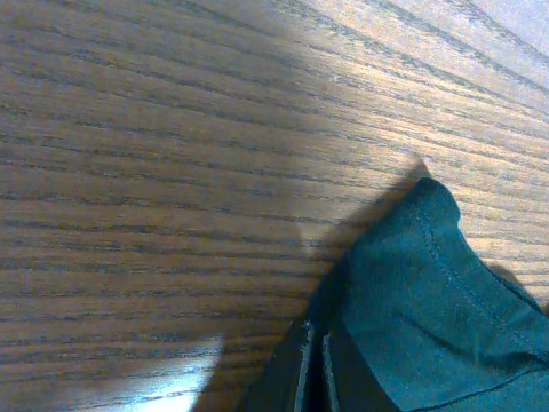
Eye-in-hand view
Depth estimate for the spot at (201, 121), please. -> 98 mm
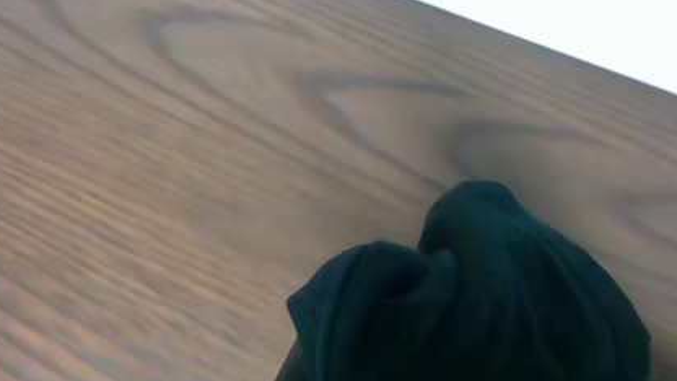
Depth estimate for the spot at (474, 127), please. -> 327 mm
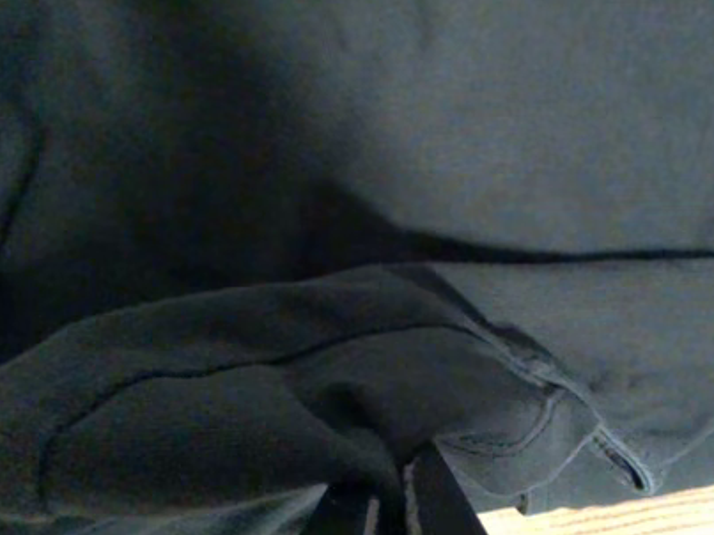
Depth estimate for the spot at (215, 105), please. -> 162 mm
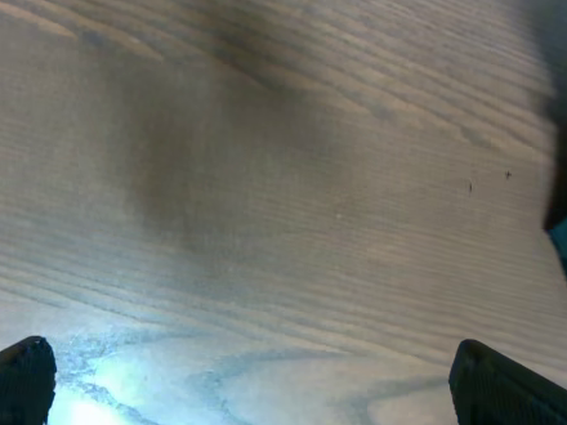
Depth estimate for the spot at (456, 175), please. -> 348 mm
